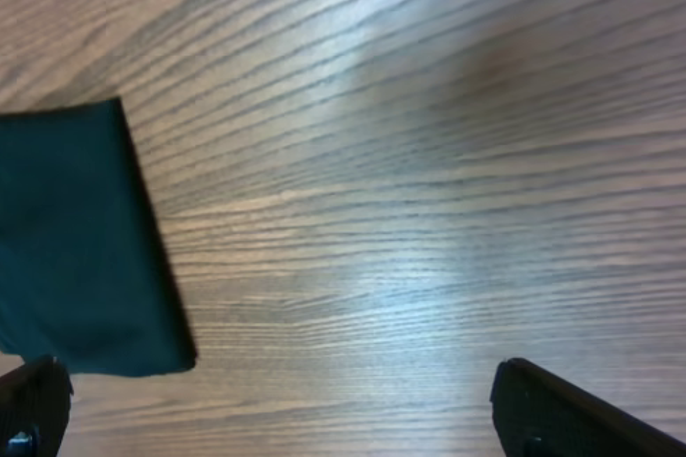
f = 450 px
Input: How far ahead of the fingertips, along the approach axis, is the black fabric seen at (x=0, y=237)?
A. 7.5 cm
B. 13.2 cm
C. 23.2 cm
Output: C. 23.2 cm
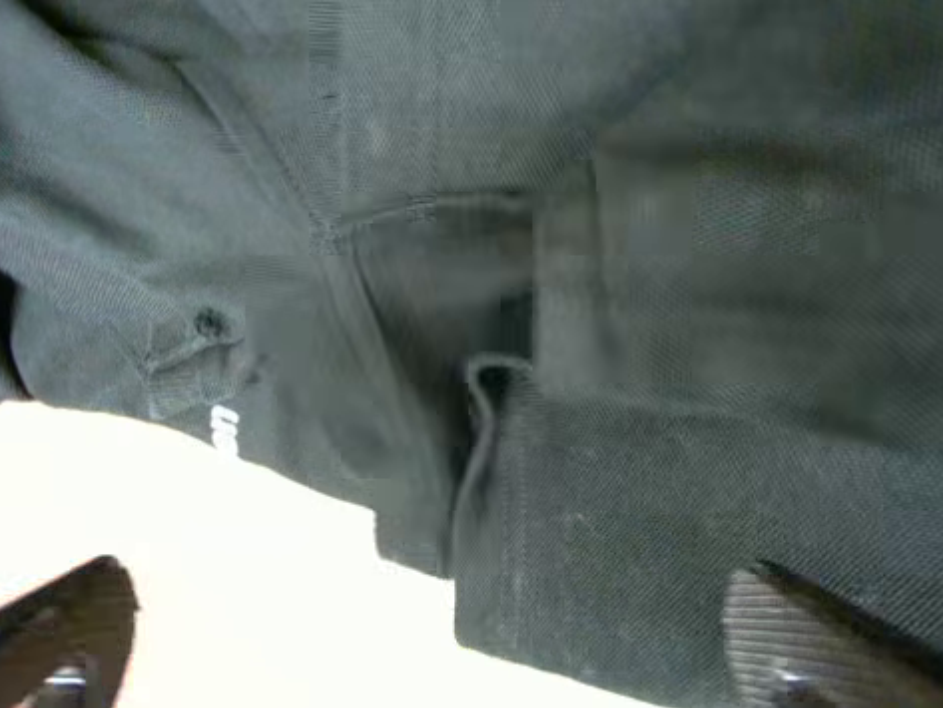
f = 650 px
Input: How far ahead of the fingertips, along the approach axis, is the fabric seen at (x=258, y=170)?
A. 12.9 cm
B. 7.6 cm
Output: B. 7.6 cm
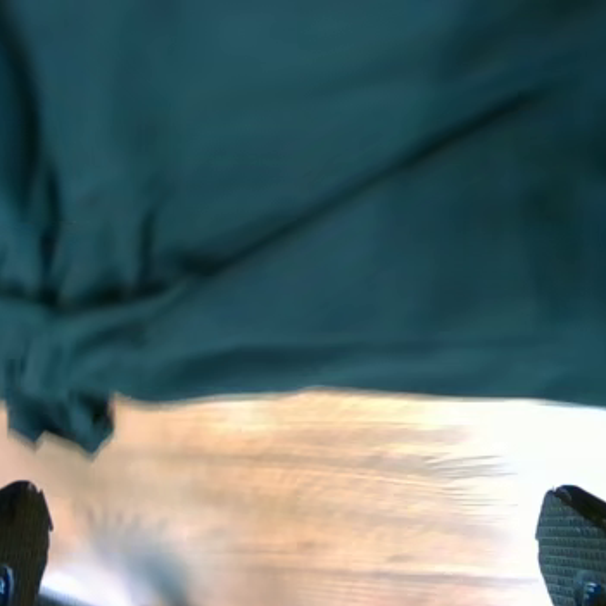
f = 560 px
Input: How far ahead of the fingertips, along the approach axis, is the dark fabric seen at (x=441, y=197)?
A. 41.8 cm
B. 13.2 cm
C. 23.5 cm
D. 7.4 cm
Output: B. 13.2 cm
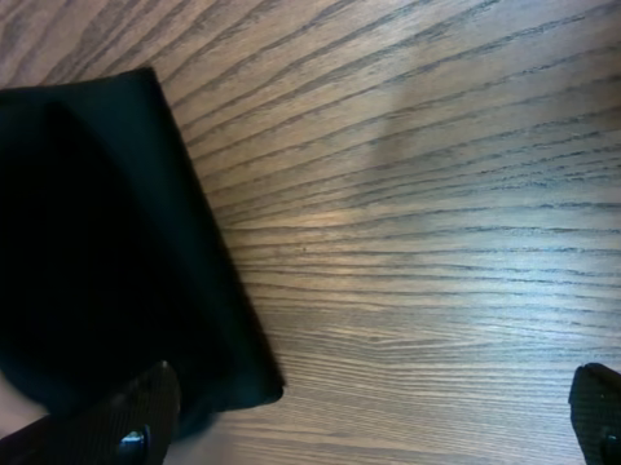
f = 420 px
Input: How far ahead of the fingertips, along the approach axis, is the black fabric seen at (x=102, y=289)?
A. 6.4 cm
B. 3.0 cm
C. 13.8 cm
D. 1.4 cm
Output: C. 13.8 cm
